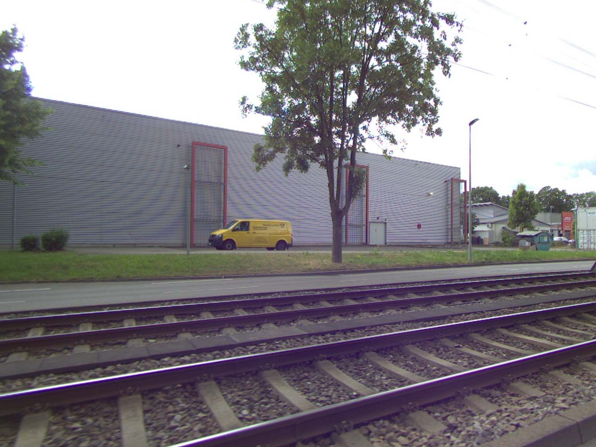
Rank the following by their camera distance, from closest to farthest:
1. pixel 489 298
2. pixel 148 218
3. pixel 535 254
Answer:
pixel 489 298 → pixel 535 254 → pixel 148 218

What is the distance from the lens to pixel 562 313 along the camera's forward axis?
654cm

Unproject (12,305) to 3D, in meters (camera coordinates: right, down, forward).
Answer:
(-5.93, 1.65, 8.52)

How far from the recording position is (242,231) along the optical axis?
23586mm

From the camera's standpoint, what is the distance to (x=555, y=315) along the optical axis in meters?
6.45

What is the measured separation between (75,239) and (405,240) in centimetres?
2933

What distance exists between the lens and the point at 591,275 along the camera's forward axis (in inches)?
433

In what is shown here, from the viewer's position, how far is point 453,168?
45.1 metres

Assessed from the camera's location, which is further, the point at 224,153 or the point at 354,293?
the point at 224,153

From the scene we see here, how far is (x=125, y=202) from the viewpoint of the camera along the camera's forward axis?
90.8 ft

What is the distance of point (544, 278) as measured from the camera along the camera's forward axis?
12.1 m

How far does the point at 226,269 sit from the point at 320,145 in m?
7.11

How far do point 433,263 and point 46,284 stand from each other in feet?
56.1

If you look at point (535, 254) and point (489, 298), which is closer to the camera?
point (489, 298)

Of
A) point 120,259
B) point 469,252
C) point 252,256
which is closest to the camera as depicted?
point 120,259

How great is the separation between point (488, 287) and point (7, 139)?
19.8 m

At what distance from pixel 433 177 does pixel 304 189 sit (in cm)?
1736

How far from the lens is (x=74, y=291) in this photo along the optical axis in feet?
36.5

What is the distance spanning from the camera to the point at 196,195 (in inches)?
1179

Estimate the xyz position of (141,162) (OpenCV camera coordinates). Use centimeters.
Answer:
(-1099, -416, 2821)

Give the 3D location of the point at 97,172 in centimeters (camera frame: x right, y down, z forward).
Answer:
(-1334, -330, 2690)

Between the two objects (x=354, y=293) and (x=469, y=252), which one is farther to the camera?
(x=469, y=252)

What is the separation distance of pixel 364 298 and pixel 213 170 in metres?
24.0
